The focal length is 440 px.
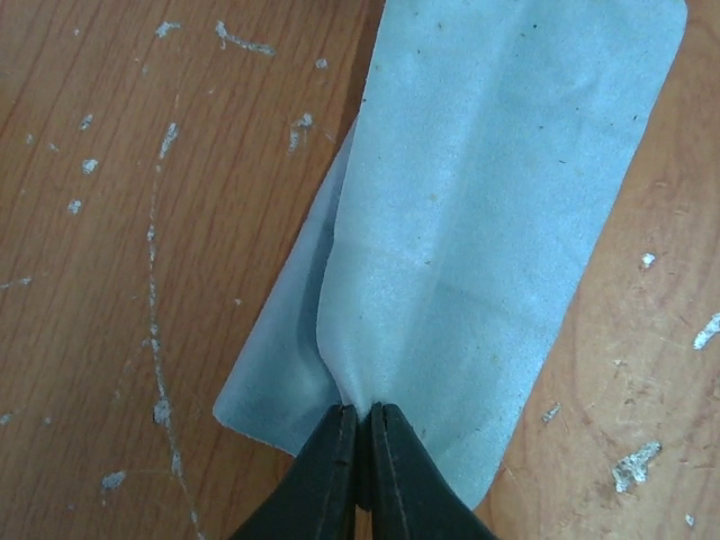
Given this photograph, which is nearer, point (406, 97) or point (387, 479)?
point (387, 479)

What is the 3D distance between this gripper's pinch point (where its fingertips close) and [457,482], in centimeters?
2.4

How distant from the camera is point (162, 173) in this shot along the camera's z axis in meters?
0.12

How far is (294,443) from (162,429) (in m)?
0.04

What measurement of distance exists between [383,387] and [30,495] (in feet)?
0.32

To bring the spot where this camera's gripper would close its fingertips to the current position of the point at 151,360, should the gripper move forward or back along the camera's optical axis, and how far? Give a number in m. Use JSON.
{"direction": "forward", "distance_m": 0.018}

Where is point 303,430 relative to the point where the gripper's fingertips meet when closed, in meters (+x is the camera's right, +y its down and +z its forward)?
(-0.014, 0.002, 0.008)

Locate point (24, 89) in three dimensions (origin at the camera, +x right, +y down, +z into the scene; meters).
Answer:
(-0.100, -0.055, 0.131)

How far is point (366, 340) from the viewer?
3.86 inches

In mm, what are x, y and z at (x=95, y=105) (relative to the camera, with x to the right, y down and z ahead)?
(-76, -48, 127)

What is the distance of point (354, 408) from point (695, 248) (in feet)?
0.28

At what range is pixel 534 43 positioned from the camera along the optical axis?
105 millimetres

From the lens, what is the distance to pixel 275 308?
0.353 feet

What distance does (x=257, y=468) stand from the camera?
10.6 cm

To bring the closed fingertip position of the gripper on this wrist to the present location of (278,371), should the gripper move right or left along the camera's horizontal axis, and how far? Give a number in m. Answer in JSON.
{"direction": "left", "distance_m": 0.020}

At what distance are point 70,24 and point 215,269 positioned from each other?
0.09 meters

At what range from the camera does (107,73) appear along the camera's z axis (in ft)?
0.42

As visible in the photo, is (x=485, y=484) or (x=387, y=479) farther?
(x=485, y=484)

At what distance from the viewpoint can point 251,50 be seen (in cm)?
12.2

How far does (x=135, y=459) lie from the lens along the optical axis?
0.11m

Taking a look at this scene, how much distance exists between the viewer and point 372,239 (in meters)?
0.10

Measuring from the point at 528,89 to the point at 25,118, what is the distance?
0.14 metres

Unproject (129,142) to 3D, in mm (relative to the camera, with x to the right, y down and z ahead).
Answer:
(-64, -36, 123)
